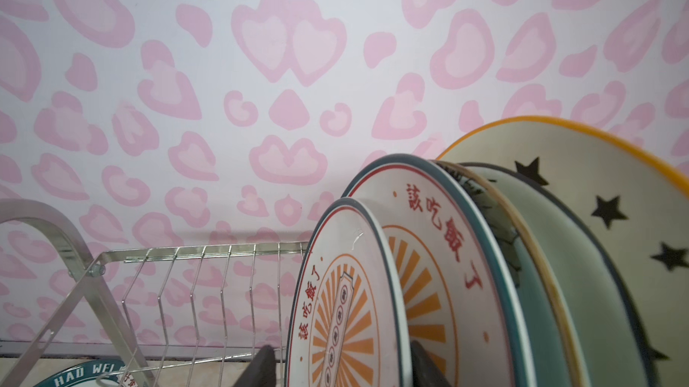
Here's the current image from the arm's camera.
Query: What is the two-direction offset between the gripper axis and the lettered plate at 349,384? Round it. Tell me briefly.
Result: About 0.01 m to the right and 0.05 m down.
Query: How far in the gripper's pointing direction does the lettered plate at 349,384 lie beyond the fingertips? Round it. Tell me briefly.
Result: Close to 0.02 m.
